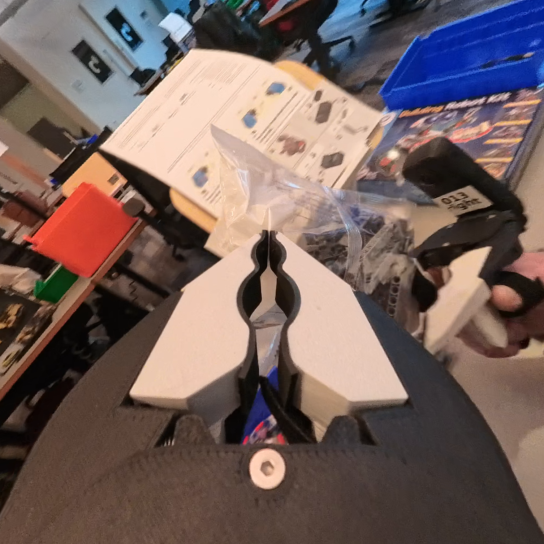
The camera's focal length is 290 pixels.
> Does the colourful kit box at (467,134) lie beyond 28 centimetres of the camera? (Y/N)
Y
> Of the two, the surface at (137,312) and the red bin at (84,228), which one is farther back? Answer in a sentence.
When the surface at (137,312) and the red bin at (84,228) are compared by camera distance, the farther is the surface at (137,312).
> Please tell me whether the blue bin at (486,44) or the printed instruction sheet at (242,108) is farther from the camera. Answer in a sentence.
Ranking the blue bin at (486,44) and the printed instruction sheet at (242,108) by depth, the farther comes out as the blue bin.
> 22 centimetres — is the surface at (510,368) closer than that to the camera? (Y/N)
N
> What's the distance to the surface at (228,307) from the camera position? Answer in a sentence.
The camera depth at the surface at (228,307) is 8.9 centimetres.
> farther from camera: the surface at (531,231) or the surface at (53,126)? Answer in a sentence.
Between the surface at (531,231) and the surface at (53,126), the greater distance from the camera belongs to the surface at (53,126).
